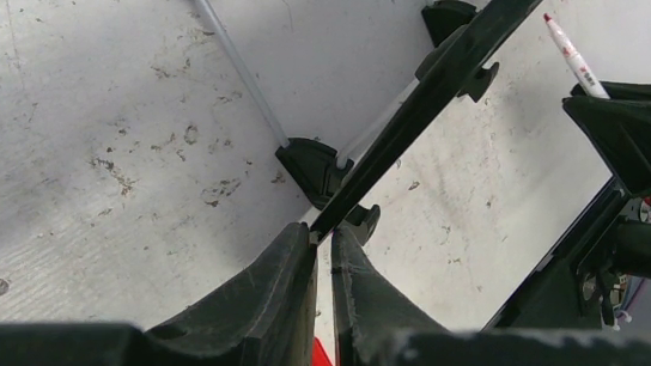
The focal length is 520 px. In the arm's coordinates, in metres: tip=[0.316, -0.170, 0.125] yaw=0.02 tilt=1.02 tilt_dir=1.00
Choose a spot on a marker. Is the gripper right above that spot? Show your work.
Marker: pixel (575, 61)
Going straight down, the gripper lands at: (157, 193)
Error right in the picture: about 0.254 m
Error up in the picture: about 0.075 m
Picture right, in the arm's axes = (cos(yaw), sin(yaw)) = (cos(0.02), sin(0.02)) = (1.000, 0.020)
Picture up, in the arm's axes = (-sin(yaw), cos(yaw)) = (-0.020, 1.000)
Move = error right * picture right + error up * picture up = 0.254 * (1.000, 0.020) + 0.075 * (-0.020, 1.000) = (0.253, 0.080) m
New position = tip + move = (0.316, -0.170) + (0.253, 0.080) = (0.569, -0.090) m
Distance to move = sqrt(0.253^2 + 0.080^2) = 0.265 m
Lined up (within 0.02 m)? 0.265 >= 0.02, so no
